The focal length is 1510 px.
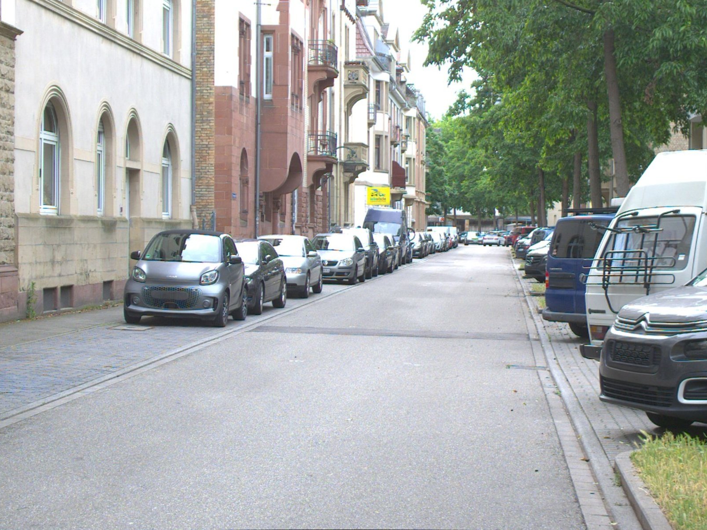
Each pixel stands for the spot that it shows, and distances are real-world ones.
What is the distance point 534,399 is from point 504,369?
368 cm

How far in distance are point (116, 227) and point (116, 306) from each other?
1501 millimetres

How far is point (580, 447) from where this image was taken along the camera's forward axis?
11.9m

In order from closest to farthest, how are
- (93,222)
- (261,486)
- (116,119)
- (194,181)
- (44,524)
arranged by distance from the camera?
(44,524) → (261,486) → (93,222) → (116,119) → (194,181)

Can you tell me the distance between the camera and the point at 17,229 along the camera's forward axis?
23176 millimetres

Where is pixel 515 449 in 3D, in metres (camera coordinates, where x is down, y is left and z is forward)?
(1.41, -1.24, 11.63)

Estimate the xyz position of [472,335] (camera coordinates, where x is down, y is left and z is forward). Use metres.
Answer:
(1.14, -1.93, 24.64)

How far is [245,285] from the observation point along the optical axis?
25047 mm

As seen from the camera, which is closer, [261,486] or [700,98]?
[261,486]

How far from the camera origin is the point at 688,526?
7385 millimetres

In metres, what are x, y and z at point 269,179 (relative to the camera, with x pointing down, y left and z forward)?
(-2.65, 2.62, 47.05)

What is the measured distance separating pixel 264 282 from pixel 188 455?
1670cm

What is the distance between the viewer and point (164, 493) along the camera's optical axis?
9.43 metres

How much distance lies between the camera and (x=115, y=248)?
28.8 metres

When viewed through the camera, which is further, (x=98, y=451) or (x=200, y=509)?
(x=98, y=451)

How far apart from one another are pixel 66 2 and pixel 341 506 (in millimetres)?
18194

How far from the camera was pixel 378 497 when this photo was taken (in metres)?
9.40

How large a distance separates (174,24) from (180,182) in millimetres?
4029

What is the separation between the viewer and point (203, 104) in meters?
37.2

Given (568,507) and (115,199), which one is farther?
(115,199)

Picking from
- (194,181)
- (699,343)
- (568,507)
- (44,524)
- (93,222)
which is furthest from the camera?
(194,181)

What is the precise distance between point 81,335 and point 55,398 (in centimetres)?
750

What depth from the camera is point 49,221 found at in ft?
81.0
